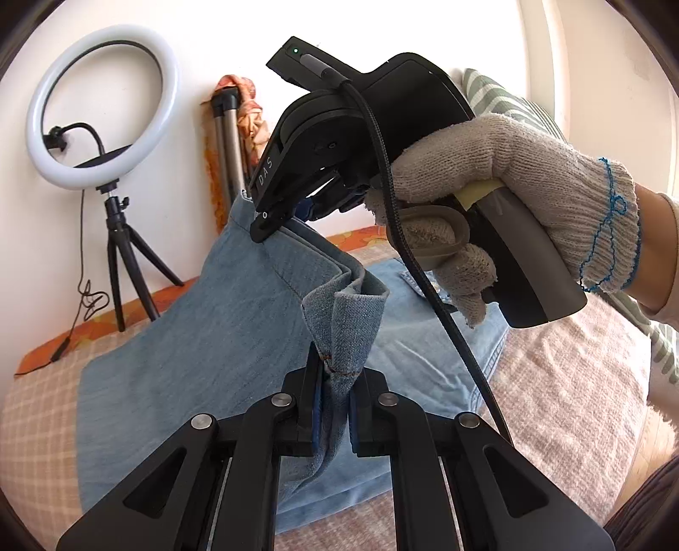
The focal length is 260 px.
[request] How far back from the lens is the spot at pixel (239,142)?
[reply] Roughly 27.9 centimeters from the viewpoint.
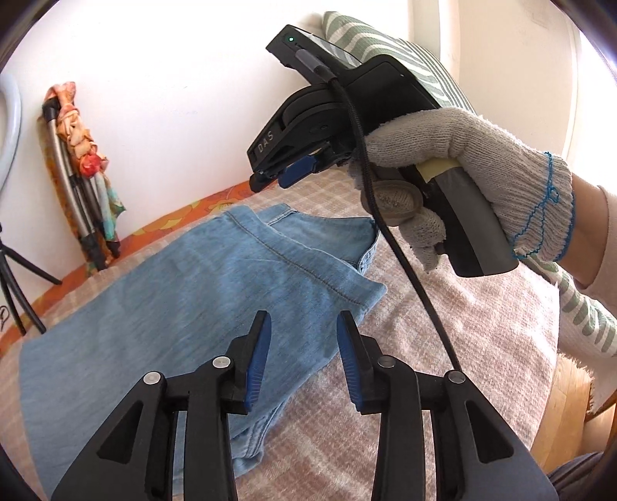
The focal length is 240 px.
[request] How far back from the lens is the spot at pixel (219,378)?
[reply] Roughly 6.7 centimeters from the viewpoint.
